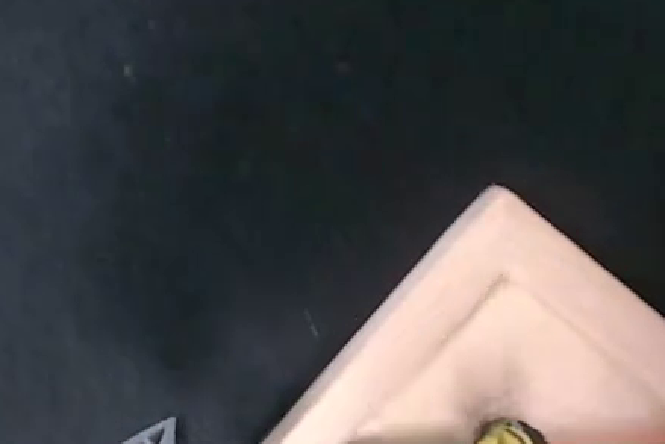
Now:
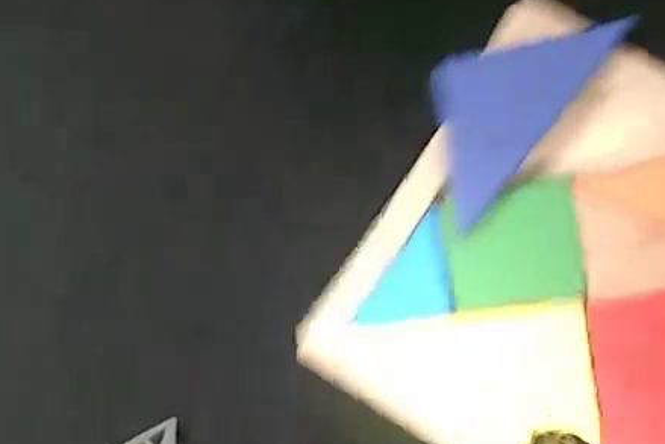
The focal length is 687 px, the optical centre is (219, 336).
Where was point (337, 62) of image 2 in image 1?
[194, 228]
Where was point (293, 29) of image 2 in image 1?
[118, 155]
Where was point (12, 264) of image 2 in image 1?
out of view
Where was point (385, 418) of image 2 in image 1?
out of view
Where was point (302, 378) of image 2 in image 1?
out of view
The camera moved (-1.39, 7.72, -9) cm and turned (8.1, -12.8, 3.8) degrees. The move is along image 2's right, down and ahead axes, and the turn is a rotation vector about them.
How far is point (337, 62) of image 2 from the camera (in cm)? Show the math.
In image 1: (194, 228)
Lens distortion: small
Corrected for the turn = (194, 228) rotated by (-8.1, 12.8, -3.8) degrees = (345, 322)
Parallax in y = 322 − 62 = 260 px
Pixels from centre = 322 − 336 = -14 px
Depth = (focal length × move down − pixels from centre × move ahead) / parallax = (687 × 7.72 − (-14) × (-9)) / 260 = (5303.64 − 126) / 260 = 5177.64 / 260 = 19.9 cm
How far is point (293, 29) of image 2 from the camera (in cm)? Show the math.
In image 1: (118, 155)
Lens distortion: small
Corrected for the turn = (118, 155) rotated by (-8.1, 12.8, -3.8) degrees = (265, 259)
Parallax in y = 259 − 29 = 230 px
Pixels from centre = 259 − 336 = -77 px
Depth = (focal length × move down − pixels from centre × move ahead) / parallax = (687 × 7.72 − (-77) × (-9)) / 230 = (5303.64 − 693) / 230 = 4610.64 / 230 = 20.0 cm
